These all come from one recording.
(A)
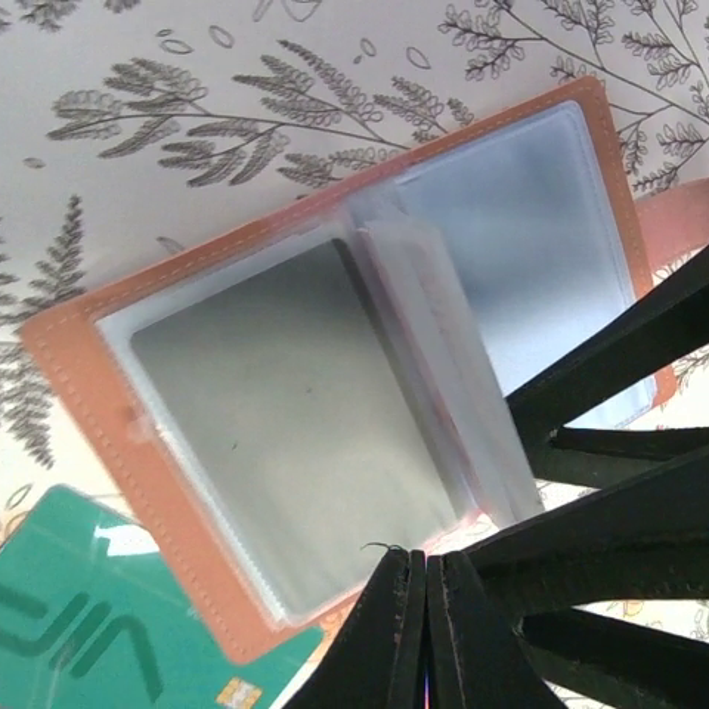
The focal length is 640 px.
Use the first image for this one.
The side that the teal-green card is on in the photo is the left.
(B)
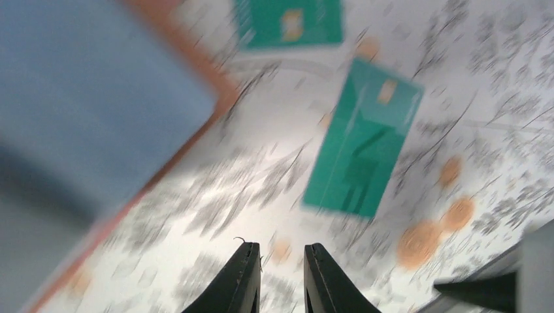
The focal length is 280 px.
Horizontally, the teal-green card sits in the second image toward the right.
